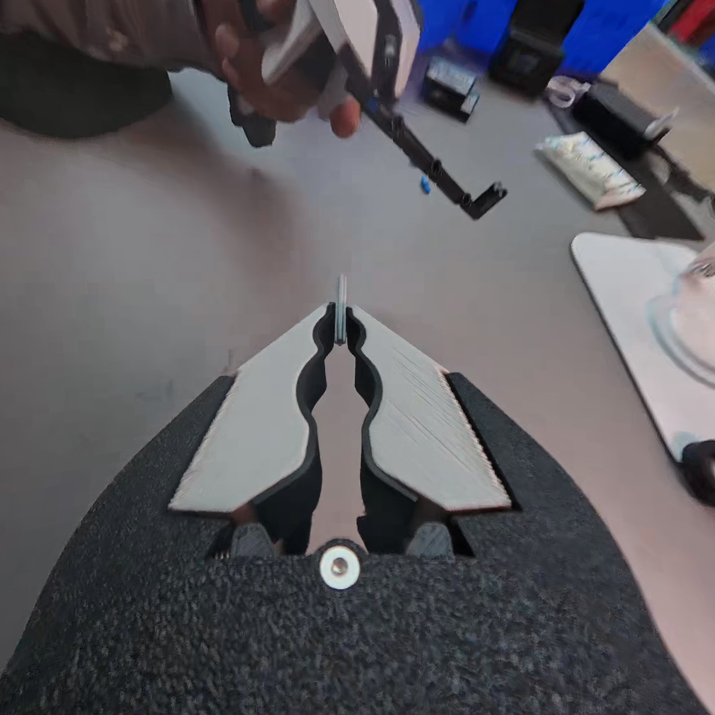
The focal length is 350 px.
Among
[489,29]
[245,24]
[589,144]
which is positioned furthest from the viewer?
[489,29]

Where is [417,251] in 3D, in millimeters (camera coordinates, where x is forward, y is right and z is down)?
(274, 46, -84)

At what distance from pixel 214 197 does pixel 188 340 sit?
0.385ft

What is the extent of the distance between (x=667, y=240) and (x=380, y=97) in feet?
1.32

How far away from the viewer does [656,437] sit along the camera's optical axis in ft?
0.83

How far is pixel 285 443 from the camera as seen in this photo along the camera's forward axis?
7.6cm

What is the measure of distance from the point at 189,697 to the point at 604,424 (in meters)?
0.28

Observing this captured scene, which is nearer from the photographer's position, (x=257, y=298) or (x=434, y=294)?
(x=257, y=298)

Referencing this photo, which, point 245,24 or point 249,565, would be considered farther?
point 245,24

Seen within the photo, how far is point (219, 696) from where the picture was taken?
4.1cm

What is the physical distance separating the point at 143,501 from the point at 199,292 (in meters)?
0.17

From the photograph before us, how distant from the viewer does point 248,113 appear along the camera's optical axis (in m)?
0.23

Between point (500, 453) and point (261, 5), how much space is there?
0.672 feet

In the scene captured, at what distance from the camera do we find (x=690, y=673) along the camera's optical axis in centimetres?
19.1

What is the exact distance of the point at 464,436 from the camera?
0.08m

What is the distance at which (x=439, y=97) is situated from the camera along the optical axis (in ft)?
1.22

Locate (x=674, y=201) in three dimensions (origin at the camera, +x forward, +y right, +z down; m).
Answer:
(0.420, 0.370, -0.184)

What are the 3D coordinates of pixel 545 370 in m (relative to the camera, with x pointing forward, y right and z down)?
(0.254, 0.131, 0.009)

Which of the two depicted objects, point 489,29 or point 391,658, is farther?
point 489,29

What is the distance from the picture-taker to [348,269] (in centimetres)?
24.8

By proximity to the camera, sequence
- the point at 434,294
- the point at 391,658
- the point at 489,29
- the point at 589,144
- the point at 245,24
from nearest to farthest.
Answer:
the point at 391,658 < the point at 245,24 < the point at 434,294 < the point at 589,144 < the point at 489,29

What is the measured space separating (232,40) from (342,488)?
249 millimetres

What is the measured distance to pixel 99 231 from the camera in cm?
20.9
